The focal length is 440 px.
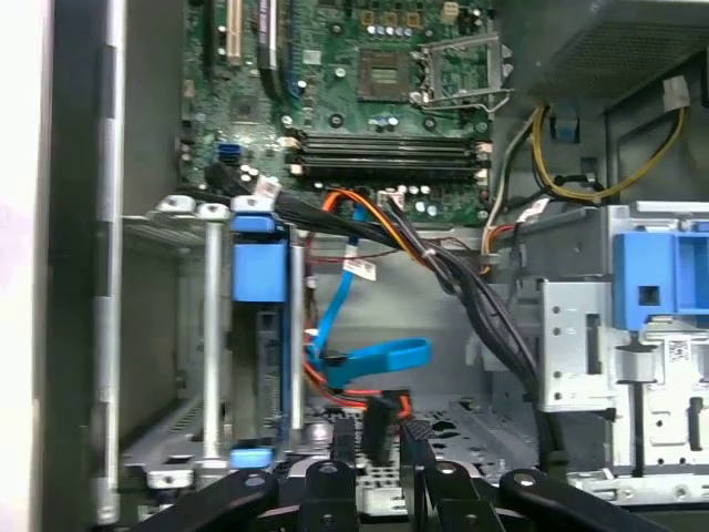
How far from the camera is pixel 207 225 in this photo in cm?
20.1

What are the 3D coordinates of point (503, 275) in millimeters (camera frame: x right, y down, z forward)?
(109, 2, 316)

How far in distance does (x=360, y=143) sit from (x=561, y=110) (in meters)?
0.168

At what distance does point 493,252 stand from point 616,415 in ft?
0.512

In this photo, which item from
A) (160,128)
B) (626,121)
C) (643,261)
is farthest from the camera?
(626,121)

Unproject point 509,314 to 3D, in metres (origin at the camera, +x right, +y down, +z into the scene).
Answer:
(0.093, 0.025, 0.261)

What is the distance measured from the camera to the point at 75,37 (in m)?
0.181

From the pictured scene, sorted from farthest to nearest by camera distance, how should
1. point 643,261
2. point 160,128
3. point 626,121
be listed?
1. point 626,121
2. point 160,128
3. point 643,261

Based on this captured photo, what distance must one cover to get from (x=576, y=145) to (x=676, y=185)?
0.097 metres

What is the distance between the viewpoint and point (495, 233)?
1.091 ft

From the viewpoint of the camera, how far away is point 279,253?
7.90 inches

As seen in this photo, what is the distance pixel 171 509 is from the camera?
0.095 metres

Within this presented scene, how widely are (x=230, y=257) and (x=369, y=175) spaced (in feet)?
0.543

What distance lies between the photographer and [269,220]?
7.83 inches

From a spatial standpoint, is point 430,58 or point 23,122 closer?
point 23,122

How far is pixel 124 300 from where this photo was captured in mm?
238

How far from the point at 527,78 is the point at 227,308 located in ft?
0.852

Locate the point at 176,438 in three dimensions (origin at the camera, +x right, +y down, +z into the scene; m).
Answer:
(-0.093, 0.088, 0.232)

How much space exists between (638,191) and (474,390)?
0.200 metres

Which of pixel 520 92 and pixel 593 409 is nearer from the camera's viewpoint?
pixel 593 409

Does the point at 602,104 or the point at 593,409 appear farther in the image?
the point at 602,104

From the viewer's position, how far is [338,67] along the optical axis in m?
0.348

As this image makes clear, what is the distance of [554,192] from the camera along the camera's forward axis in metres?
0.326
